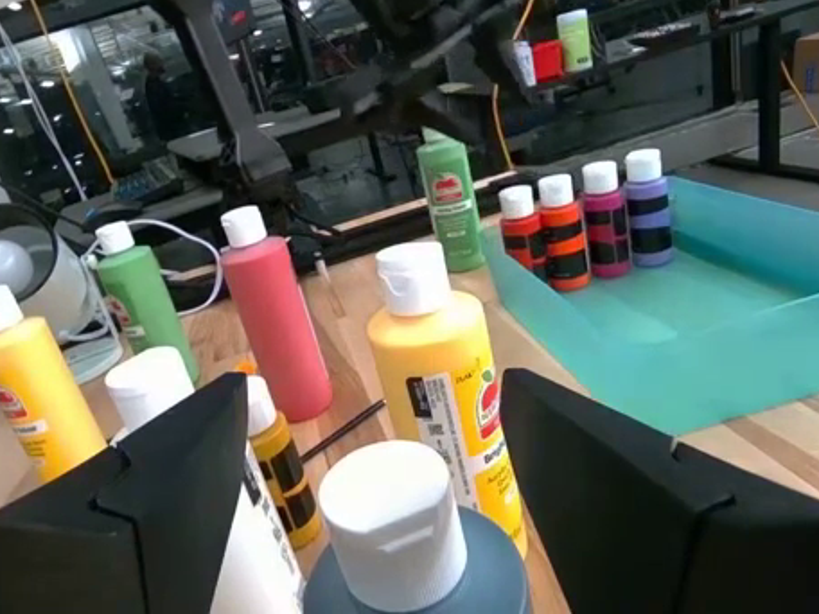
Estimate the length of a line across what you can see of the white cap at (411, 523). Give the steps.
Real span: about 2.8 cm
Edges: (331, 543), (456, 512)
Span in pixels = sqrt((456 - 331)^2 + (543 - 512)^2) = 129 px
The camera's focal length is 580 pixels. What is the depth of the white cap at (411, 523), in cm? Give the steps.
Distance = focal length * real span / span in pixels = 580 * 2.8 / 129 = 12.6 cm
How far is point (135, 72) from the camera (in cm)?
373.1
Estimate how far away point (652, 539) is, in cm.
6.5
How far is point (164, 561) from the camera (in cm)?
6.5
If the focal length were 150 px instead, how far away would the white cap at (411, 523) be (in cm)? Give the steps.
Distance = focal length * real span / span in pixels = 150 * 2.8 / 129 = 3.3 cm
